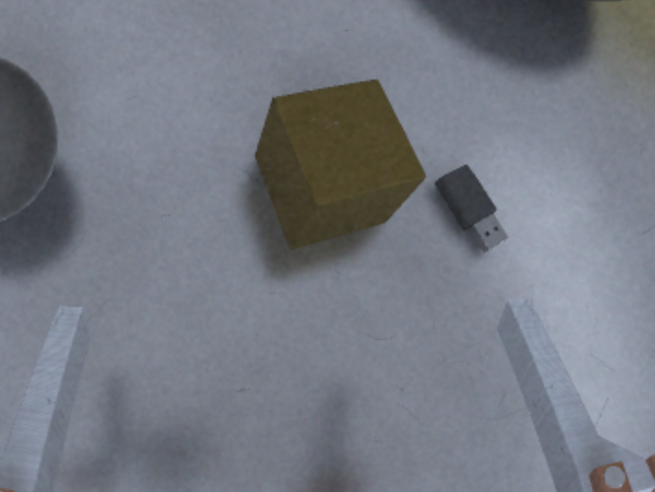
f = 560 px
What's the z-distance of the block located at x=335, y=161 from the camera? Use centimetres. 17.3 cm
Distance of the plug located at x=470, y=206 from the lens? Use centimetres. 22.0 cm
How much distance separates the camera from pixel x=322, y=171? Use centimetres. 17.1 cm
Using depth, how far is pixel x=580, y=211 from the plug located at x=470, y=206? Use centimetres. 6.7 cm
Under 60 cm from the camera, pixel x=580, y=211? yes
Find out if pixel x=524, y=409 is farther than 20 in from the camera no
